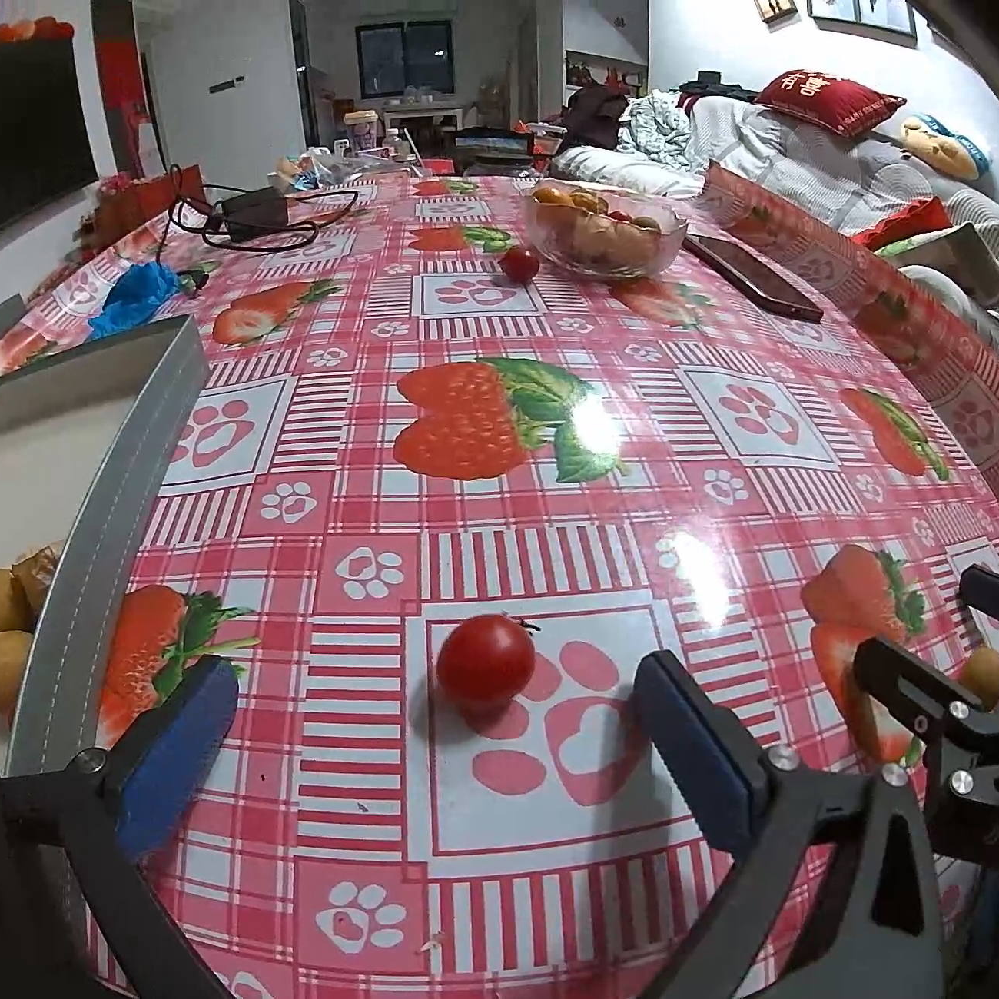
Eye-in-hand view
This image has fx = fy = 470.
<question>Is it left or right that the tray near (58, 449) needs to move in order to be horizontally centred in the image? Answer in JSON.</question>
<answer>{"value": "right"}</answer>
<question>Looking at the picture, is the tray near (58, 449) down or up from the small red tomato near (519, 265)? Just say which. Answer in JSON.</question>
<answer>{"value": "down"}</answer>
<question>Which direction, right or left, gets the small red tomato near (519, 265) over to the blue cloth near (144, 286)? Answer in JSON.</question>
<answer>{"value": "left"}</answer>
